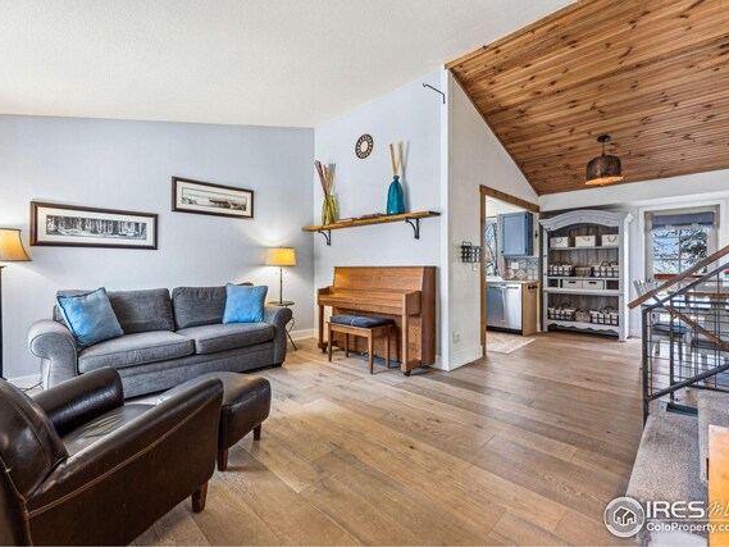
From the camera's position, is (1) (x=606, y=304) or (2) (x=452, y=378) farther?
(1) (x=606, y=304)

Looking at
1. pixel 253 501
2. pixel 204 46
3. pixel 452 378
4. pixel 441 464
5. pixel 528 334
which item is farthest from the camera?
pixel 528 334

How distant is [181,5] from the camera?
7.23 ft

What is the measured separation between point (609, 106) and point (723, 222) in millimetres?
2493

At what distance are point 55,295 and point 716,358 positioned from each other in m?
5.72

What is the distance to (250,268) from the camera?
4503 mm

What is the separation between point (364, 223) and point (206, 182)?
1.98 meters

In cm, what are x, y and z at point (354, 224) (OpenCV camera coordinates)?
(-14, -61, 429)

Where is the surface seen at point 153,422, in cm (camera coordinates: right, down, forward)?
(-72, 51, 114)

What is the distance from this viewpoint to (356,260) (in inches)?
177

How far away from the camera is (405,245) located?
157 inches

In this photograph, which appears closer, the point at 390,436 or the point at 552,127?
the point at 390,436

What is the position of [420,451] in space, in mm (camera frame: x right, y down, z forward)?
(327, 1050, 2039)

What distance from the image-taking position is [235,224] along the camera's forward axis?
4356mm

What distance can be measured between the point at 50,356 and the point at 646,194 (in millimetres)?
6979

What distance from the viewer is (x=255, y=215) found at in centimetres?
456

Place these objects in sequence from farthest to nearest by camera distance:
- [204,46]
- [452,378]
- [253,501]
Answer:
[452,378] → [204,46] → [253,501]

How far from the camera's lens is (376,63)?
11.1 feet

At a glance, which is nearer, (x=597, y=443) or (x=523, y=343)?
(x=597, y=443)

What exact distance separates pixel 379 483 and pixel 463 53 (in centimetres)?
373

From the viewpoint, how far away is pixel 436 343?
146 inches

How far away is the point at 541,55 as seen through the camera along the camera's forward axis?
3.40 metres

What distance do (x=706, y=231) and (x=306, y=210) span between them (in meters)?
5.66
